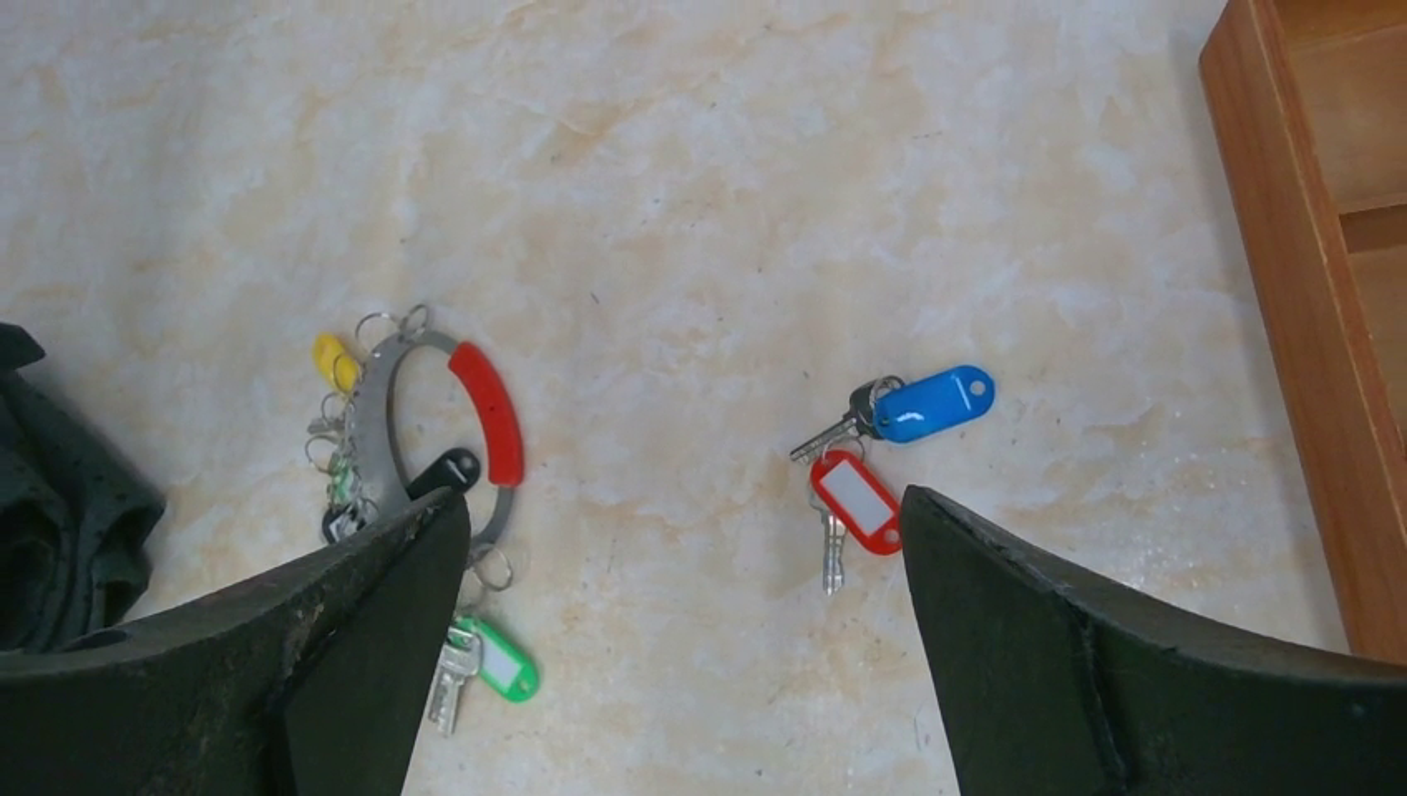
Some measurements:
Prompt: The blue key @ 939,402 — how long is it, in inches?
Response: 1.9 in

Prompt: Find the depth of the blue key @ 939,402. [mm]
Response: 288 mm

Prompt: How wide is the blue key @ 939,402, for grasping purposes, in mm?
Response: 22 mm

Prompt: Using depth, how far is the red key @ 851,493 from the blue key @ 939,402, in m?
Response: 0.051 m

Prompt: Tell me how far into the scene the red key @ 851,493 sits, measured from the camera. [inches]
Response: 11.7 in

